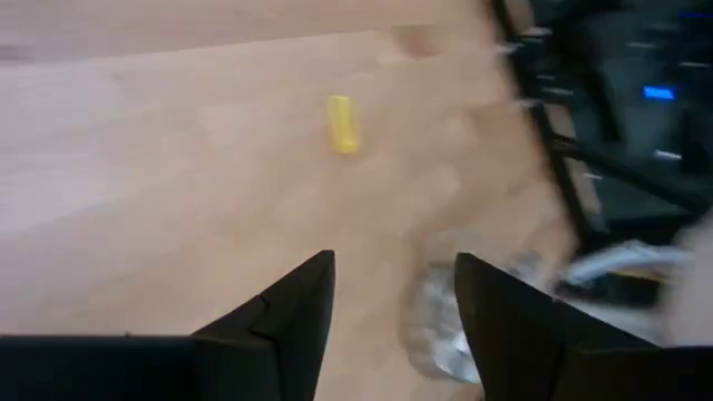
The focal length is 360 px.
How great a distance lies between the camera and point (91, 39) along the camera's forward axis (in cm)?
24.9

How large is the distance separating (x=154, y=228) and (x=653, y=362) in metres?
0.278

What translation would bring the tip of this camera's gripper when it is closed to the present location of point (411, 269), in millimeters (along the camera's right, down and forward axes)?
(49, 55, 303)

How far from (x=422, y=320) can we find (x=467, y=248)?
146 mm

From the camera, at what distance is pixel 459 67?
1.859ft

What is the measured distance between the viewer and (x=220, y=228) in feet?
0.929

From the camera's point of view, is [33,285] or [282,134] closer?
[33,285]

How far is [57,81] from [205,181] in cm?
11.0

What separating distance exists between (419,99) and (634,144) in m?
0.811

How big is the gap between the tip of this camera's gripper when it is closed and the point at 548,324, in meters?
0.052

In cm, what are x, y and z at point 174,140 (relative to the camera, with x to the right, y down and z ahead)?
(-14.1, -4.8, 27.3)

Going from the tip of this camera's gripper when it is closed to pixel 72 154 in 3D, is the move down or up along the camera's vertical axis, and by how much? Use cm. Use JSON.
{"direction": "up", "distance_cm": 5.1}

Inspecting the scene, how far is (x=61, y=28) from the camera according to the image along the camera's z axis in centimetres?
23.9

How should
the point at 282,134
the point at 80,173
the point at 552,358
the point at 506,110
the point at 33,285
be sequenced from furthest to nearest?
the point at 506,110 > the point at 282,134 > the point at 80,173 > the point at 33,285 > the point at 552,358

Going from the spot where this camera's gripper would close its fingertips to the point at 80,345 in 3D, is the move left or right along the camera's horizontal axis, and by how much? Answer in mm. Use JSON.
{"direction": "left", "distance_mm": 38}

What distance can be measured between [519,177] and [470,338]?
595 mm

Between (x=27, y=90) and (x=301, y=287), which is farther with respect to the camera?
(x=27, y=90)

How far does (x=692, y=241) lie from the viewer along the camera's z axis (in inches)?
23.25

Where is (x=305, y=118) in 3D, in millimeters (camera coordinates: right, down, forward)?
(-53, -85, 356)

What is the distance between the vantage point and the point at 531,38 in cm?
68.3

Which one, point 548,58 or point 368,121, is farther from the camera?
point 548,58

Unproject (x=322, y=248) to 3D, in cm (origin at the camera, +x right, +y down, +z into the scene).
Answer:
(-3.5, 4.2, 34.2)

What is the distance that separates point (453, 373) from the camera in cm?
38.1

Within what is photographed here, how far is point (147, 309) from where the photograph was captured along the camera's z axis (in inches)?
9.54

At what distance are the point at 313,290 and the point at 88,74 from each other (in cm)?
26.4

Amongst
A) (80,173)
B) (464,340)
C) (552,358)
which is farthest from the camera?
(464,340)

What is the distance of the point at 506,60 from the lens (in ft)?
2.242
